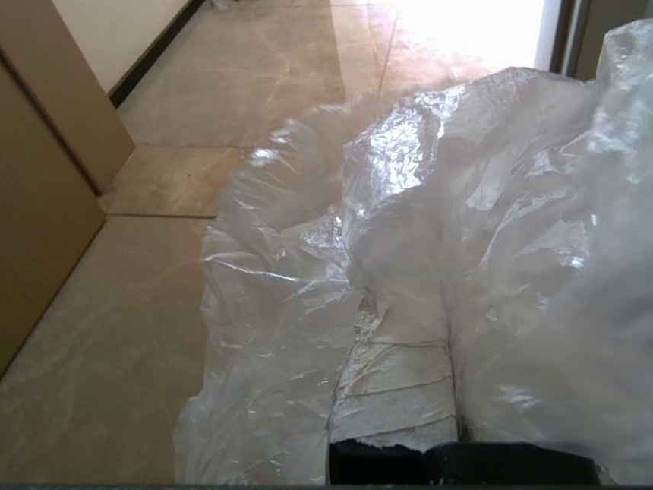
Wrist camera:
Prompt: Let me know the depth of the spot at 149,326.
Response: 38.2 in

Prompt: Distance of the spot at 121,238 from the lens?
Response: 44.9 in

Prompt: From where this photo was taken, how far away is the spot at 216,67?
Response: 63.0 in

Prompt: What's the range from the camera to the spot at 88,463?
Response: 32.1 in

